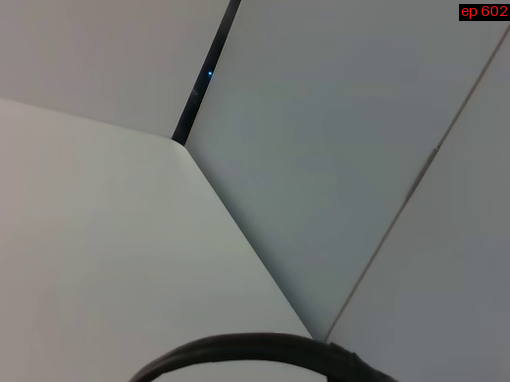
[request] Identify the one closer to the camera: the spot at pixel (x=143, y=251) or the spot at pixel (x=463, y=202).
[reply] the spot at pixel (x=463, y=202)
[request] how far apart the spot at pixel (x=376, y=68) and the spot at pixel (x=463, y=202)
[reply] 160 millimeters
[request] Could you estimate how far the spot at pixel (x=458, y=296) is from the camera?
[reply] 424 millimeters
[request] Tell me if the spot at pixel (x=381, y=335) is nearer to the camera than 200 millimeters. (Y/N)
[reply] N
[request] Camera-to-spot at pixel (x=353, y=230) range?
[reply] 523 millimeters
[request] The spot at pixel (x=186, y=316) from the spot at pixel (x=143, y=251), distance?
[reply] 87 millimeters
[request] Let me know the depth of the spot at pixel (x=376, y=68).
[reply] 528 millimeters
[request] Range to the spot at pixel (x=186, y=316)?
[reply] 484 millimeters
